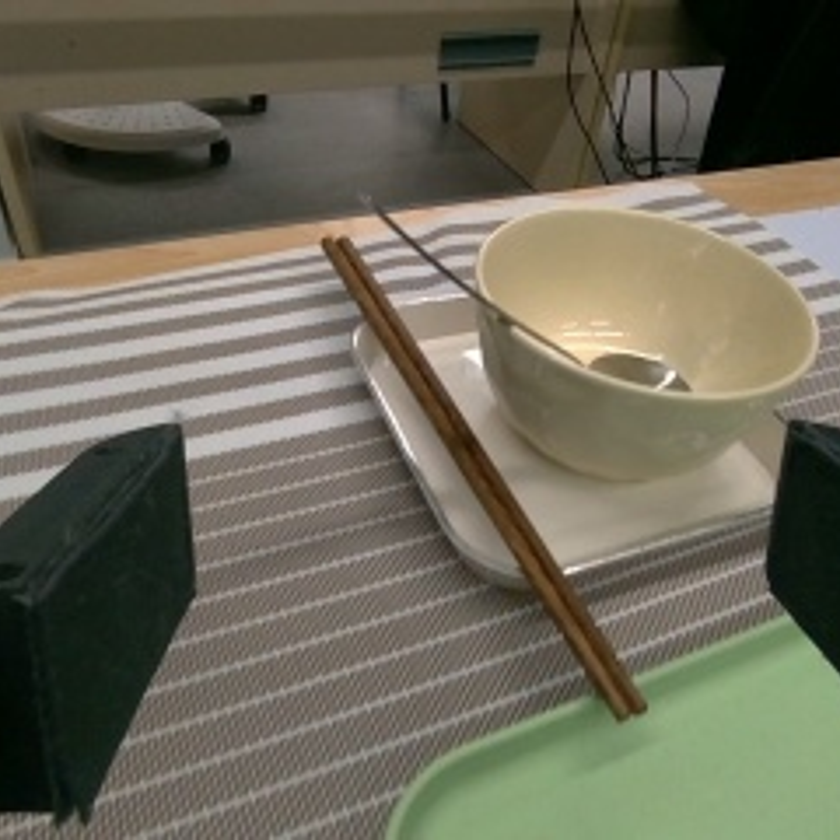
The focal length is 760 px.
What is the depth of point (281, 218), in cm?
155.7
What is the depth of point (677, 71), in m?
1.74
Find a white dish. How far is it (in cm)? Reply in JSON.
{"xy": [607, 519], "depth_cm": 27.2}
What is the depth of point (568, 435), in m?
0.25
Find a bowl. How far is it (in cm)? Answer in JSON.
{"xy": [621, 281], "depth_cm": 31.4}
